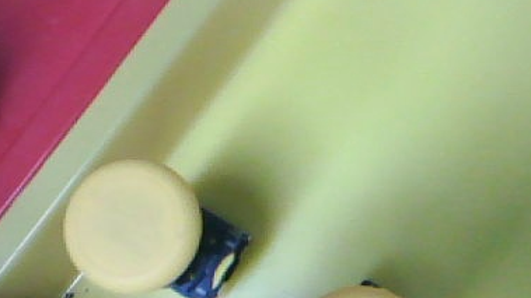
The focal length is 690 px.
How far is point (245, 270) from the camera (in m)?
0.258
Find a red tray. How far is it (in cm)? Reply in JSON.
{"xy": [28, 28], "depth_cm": 28.1}
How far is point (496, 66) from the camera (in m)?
0.254
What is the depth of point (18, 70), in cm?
28.0
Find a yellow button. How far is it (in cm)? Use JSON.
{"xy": [132, 217], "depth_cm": 18.5}
